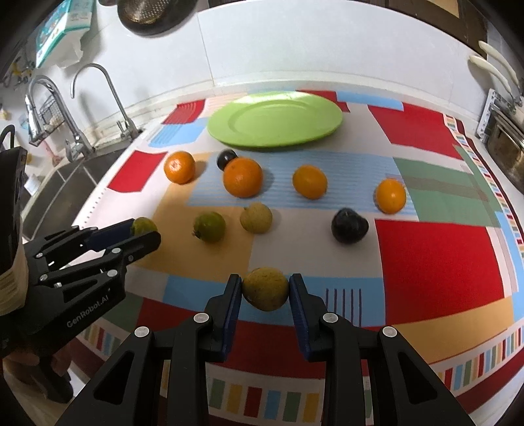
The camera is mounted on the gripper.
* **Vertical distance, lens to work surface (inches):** 5.8
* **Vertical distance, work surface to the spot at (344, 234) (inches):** 0.6
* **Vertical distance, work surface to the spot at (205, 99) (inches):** 0.7
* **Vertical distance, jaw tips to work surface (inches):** 0.8
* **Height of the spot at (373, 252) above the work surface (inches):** 0.0
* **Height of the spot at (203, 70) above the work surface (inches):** 3.4
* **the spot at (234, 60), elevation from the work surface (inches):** 3.8
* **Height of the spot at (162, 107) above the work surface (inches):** 0.8
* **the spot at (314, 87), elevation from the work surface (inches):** 1.0
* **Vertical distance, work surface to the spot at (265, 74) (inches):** 2.1
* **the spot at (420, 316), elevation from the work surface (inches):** 0.0
